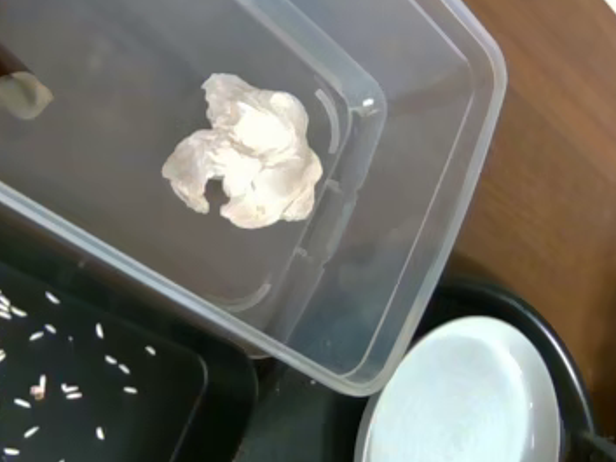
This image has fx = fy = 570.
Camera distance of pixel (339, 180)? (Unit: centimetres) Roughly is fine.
35
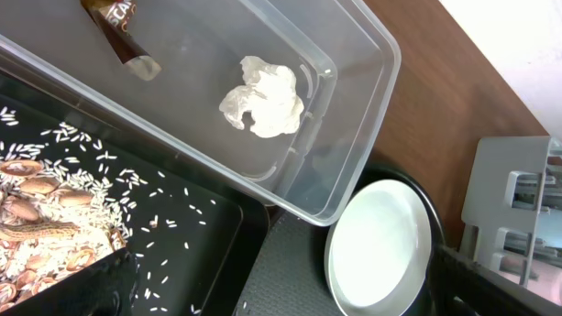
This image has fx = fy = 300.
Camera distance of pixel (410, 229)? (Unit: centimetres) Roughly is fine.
42
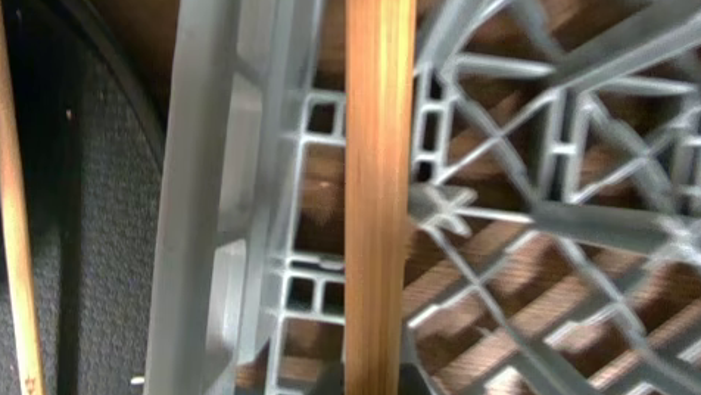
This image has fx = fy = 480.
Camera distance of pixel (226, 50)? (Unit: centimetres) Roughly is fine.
10
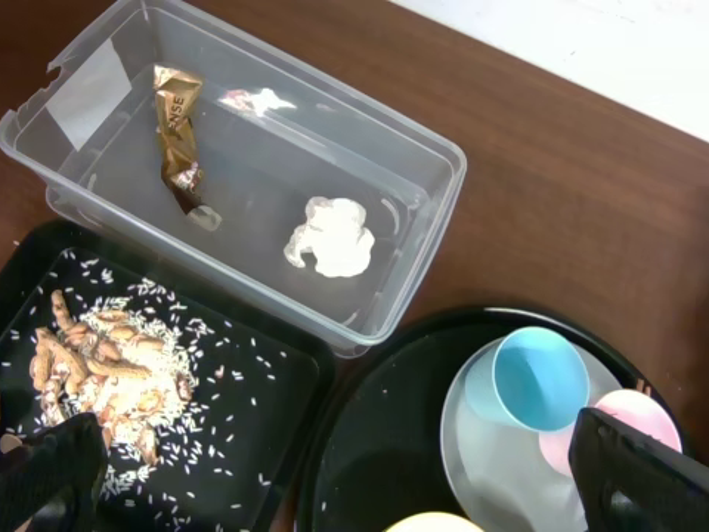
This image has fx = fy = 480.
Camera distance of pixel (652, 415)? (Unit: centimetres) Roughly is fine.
36
